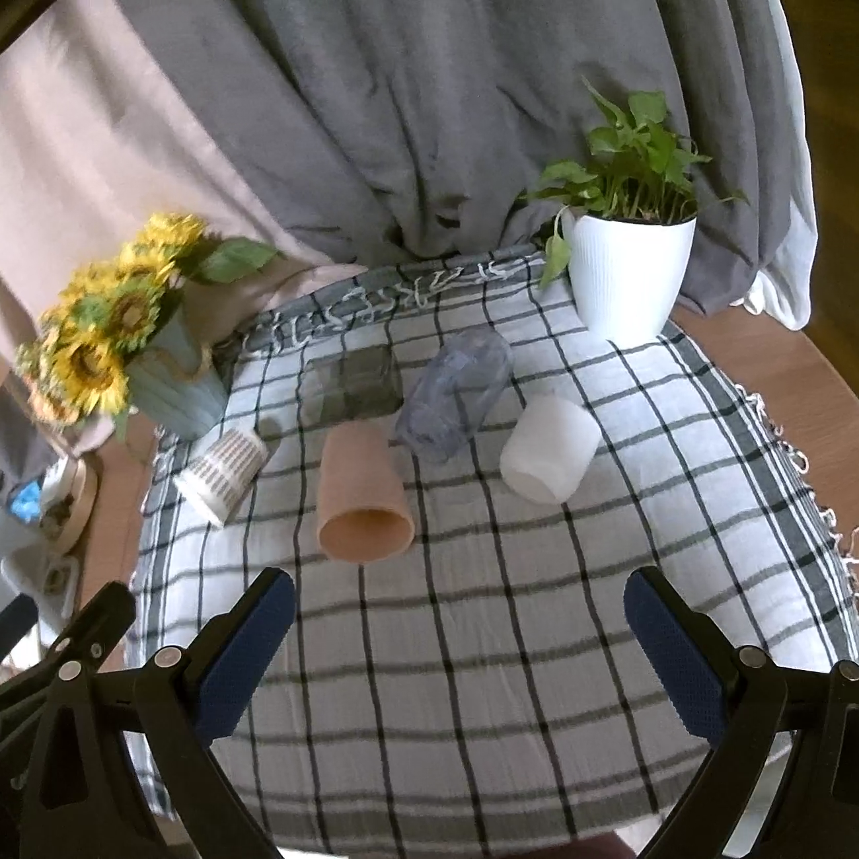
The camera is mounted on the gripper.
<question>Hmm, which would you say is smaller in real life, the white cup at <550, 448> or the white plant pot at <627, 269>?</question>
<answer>the white cup</answer>
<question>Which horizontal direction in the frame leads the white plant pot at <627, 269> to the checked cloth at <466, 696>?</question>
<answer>left</answer>
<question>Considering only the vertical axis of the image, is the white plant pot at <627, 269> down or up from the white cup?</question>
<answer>up</answer>
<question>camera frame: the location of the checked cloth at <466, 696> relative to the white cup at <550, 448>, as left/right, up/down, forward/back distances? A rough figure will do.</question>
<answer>left: 6 centimetres, down: 18 centimetres, back: 4 centimetres</answer>
